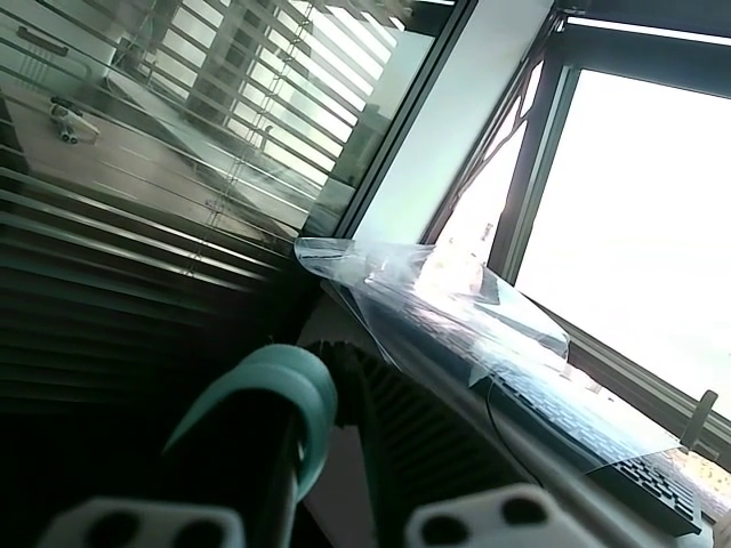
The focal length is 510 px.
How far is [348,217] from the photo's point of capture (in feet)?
2.90

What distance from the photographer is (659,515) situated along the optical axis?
1.550ft

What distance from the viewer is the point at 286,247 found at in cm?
83.3

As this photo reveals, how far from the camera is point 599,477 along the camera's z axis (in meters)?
0.51

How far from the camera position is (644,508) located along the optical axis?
480 mm

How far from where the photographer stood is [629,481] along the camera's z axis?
49.4 cm

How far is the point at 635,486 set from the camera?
1.605 ft

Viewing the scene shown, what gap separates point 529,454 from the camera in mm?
531

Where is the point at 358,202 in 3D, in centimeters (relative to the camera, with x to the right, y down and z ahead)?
(-3.7, -12.3, 88.0)

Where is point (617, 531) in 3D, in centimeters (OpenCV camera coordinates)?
(21.0, 22.7, 45.5)
